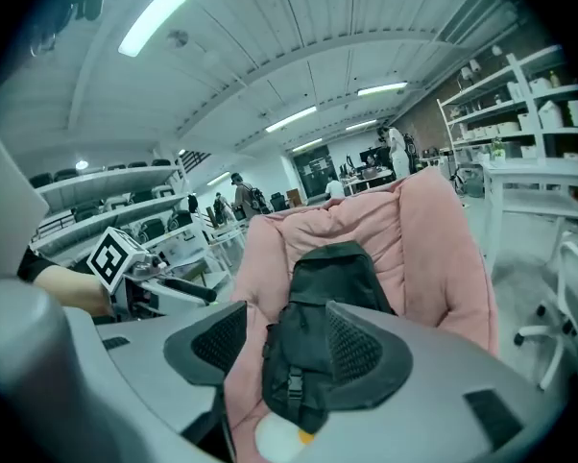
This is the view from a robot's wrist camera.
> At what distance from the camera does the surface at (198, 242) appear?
roughly 2.01 m
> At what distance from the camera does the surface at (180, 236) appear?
roughly 1.80 m
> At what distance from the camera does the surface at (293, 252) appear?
roughly 0.48 m
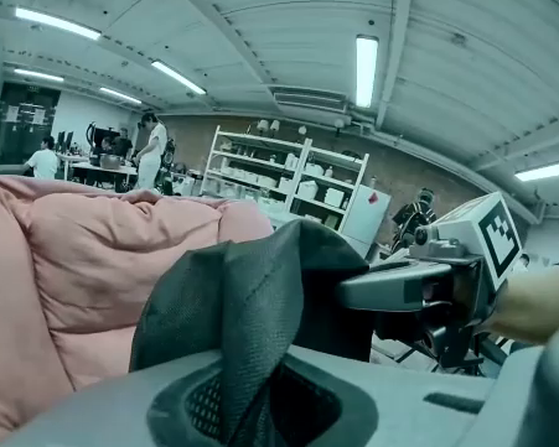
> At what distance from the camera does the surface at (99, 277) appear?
roughly 0.19 m
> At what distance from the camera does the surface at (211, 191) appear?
roughly 3.95 m
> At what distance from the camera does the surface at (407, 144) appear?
roughly 3.02 m
